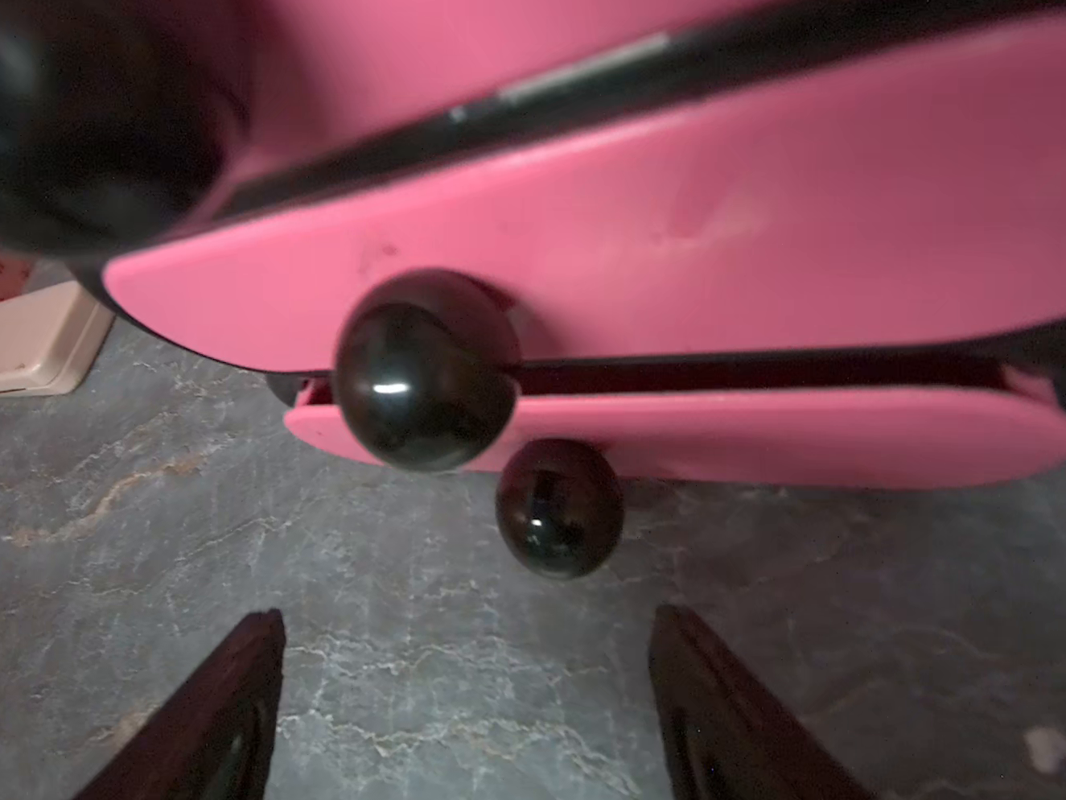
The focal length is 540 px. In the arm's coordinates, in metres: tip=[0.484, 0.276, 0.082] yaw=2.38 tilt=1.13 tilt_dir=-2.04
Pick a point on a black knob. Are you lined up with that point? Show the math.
Black knob: at (557, 493)
Where the gripper would land if it went straight down: (590, 671)
Error right in the image ≈ 0.013 m (measured parallel to the ground, though from here the point appears left of the landing spot)
Error up in the image ≈ 0.029 m
Image right, in the arm's axes = (cos(yaw), sin(yaw)) = (cos(2.38), sin(2.38)) = (-0.724, 0.690)
Image up, in the arm's axes = (-sin(yaw), cos(yaw)) = (-0.690, -0.724)
Move = error right · image right + error up · image up = 0.013 · (-0.724, 0.690) + 0.029 · (-0.690, -0.724) = (-0.029, -0.012) m
Target = tip + move = (0.484, 0.276) + (-0.029, -0.012) = (0.455, 0.264) m
Length of the move = √((-0.029)² + (-0.012)²) = 0.031 m
Lined up (within 0.02 m)? 0.031 ≥ 0.02, so no
